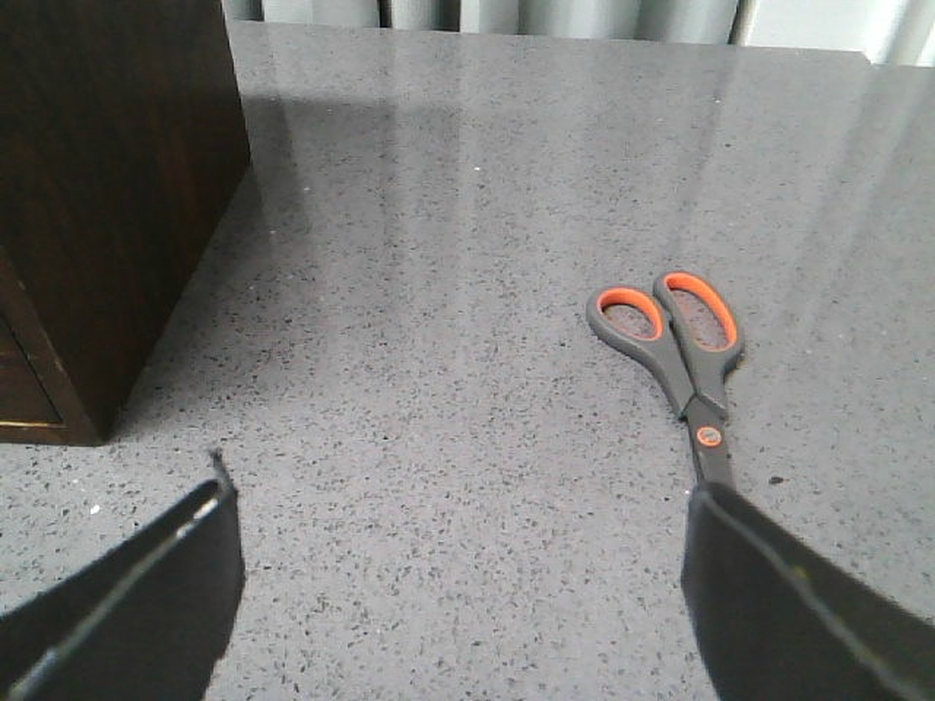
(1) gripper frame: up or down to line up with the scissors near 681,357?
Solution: Down.
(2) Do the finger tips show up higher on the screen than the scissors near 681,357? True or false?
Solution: False.
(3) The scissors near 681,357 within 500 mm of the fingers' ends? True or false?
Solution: True.
